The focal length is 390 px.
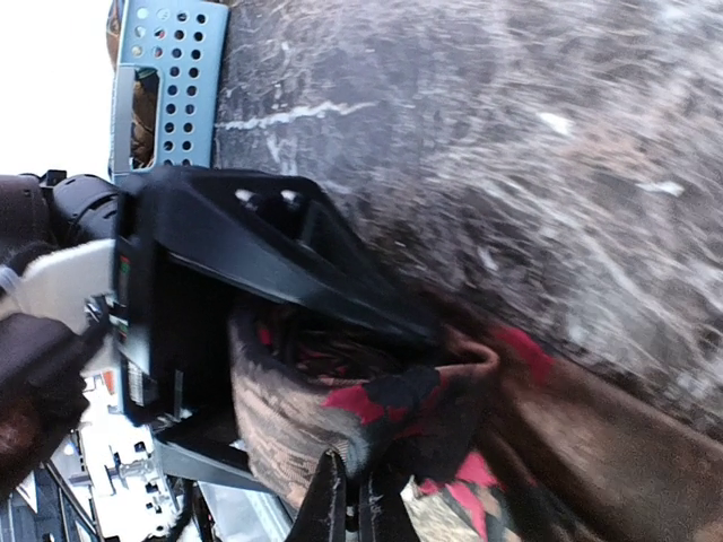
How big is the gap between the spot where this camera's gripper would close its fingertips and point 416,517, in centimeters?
7.0

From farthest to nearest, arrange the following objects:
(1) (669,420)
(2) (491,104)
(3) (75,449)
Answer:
(3) (75,449) > (2) (491,104) > (1) (669,420)

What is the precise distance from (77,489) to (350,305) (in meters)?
3.94

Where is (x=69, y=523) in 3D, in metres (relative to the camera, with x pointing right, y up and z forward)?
(-2.746, -2.457, 2.516)

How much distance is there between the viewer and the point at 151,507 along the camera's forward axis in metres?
2.54

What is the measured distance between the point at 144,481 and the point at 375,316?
3539mm

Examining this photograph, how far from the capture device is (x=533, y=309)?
0.296ft

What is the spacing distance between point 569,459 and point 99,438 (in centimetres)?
373.5

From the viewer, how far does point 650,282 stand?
6.5cm

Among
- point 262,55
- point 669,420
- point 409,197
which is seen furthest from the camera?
point 262,55

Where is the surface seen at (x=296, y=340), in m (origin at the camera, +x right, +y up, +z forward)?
(-0.015, -0.020, 0.108)

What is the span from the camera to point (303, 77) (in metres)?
0.17

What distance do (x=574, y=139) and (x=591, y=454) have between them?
77mm

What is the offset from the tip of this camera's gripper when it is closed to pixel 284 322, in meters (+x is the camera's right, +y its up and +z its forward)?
(-0.020, 0.037, 0.017)

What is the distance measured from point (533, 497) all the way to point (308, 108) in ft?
0.57

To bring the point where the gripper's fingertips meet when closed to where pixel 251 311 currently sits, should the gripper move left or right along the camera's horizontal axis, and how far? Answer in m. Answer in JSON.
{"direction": "left", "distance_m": 0.030}

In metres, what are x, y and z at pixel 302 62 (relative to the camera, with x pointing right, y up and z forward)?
(-0.023, 0.101, 0.167)

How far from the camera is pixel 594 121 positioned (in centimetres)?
7.0

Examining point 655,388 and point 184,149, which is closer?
point 655,388

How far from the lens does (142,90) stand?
0.783ft

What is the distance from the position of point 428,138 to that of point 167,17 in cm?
23.9

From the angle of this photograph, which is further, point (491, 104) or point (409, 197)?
point (409, 197)

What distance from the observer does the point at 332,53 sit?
0.482ft

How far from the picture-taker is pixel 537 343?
0.295 feet

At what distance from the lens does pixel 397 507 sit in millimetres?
66

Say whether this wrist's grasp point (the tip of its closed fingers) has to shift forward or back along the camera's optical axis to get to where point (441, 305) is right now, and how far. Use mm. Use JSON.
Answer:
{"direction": "forward", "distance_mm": 23}

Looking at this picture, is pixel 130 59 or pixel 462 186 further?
pixel 130 59
